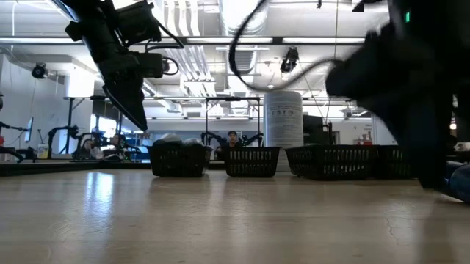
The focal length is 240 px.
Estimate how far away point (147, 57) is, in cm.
44.1
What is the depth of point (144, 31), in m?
0.45
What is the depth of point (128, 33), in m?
0.44
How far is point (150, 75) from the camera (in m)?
0.48
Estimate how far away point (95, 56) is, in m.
0.41
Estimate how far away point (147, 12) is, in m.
0.44
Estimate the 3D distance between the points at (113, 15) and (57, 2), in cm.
9.5
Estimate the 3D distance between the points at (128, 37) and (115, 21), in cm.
3.1
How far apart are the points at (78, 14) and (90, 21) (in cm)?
3.6
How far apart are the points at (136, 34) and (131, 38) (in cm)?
1.3
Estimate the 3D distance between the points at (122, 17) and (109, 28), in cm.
3.0
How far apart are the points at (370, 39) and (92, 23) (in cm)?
44.5
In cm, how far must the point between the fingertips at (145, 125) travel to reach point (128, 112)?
5.2
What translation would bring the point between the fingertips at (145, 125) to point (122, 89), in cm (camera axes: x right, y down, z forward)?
-2.3, -5.7, -4.0
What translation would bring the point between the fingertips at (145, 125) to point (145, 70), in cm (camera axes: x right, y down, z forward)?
-0.5, -10.4, 1.6
